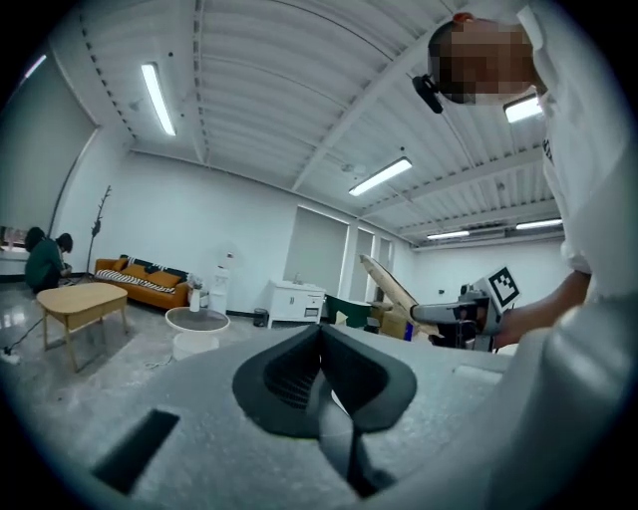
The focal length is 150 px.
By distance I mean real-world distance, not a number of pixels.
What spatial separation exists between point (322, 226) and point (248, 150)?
2272mm

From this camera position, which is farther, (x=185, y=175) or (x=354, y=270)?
(x=354, y=270)

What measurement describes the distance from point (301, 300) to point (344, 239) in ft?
6.698

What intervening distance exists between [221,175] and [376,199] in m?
3.368

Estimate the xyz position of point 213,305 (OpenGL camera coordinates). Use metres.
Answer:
(-1.740, -0.896, -2.125)

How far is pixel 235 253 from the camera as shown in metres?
2.652

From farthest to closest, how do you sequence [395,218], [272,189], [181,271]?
[395,218] → [272,189] → [181,271]

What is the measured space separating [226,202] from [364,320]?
390.3cm

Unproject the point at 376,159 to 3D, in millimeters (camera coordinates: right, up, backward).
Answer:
(889, 1428, -2064)

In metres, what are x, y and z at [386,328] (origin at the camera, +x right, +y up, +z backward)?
(1.459, -1.680, -2.925)

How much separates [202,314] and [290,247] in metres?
2.179

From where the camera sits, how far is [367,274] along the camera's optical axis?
14.086 ft

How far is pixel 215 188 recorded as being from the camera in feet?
8.221

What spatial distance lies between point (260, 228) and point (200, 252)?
1228mm

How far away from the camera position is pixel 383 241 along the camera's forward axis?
15.092 ft

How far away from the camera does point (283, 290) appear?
2.536m

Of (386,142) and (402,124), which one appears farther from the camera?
(386,142)

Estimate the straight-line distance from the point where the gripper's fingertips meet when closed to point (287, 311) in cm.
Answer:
270.9

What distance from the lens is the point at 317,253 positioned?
11.716 ft

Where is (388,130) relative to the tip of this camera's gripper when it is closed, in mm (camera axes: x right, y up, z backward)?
(864, 1577, -1401)

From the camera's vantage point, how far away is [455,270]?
3768 millimetres

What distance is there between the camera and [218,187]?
8.318ft

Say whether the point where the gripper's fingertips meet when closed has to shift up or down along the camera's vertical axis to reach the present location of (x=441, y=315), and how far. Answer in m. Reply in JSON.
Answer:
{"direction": "down", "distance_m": 0.046}

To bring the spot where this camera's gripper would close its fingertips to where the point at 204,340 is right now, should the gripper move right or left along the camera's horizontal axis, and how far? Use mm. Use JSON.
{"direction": "left", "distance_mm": 924}

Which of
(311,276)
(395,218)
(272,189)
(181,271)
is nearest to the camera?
(181,271)

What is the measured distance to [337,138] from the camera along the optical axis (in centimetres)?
162.7

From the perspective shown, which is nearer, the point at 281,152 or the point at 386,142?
the point at 386,142
